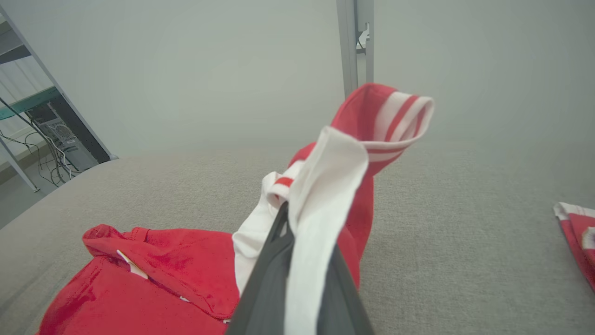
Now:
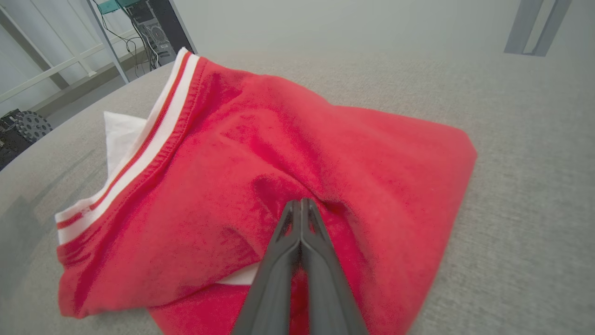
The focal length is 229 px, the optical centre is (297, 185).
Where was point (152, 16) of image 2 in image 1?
[55, 116]
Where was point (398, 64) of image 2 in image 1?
[256, 165]
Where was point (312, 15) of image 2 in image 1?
[208, 115]
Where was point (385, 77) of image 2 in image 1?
[246, 178]
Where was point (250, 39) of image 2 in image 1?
[158, 134]
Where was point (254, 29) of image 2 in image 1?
[161, 126]
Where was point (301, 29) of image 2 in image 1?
[202, 124]
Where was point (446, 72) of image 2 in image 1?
[281, 170]
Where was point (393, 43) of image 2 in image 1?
[273, 130]
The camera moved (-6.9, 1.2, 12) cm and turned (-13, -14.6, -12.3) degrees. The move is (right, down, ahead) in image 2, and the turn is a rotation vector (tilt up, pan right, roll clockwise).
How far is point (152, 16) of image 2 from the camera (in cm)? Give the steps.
Same point in image 1: (55, 116)
Lens distortion: too large to triangulate
Depth by eye ~ 120.9 cm
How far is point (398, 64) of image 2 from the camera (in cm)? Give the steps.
Same point in image 1: (256, 165)
Lens distortion: small
With the camera's turn undone = (256, 165) rotated by (13, 14.6, 12.3) degrees = (325, 109)
Parallax in x = 325 - 398 = -73 px
Pixels from centre = 325 - 297 = 28 px
Depth = (focal length * move right - pixels from centre * move ahead) / parallax = (229 * (-6.9) - 28 * 12) / (-73) = (-1580.1 - 336) / (-73) = -1916.1 / (-73) = 26.2 cm
